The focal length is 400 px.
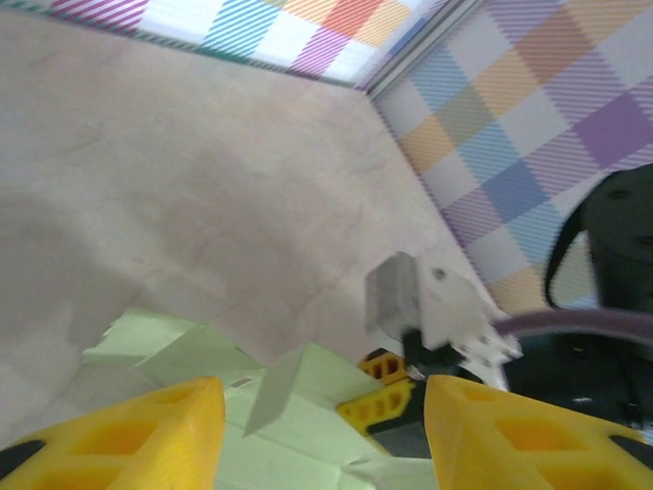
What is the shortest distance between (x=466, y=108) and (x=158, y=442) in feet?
2.697

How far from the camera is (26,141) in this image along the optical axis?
303 millimetres

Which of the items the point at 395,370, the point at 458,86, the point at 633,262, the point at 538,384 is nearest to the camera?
the point at 633,262

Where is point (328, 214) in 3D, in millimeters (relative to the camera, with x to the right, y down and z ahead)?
(10, -41, 522)

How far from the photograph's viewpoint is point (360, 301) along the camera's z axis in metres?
0.478

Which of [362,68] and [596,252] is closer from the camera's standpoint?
[596,252]

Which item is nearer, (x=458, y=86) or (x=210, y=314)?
(x=210, y=314)

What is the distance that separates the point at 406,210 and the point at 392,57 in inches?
13.37

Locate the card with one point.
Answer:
(184, 347)

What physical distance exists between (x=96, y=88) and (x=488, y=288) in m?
0.724

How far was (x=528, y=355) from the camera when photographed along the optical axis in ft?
0.656

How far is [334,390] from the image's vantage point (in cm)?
23.9

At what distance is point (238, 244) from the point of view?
39.5 centimetres

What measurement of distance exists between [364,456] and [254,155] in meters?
0.340

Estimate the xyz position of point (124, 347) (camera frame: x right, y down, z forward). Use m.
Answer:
(-0.137, 0.071, 0.278)

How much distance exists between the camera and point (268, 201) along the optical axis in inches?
17.96

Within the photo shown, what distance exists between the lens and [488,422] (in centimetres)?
6.8

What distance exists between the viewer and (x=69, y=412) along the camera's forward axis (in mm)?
240
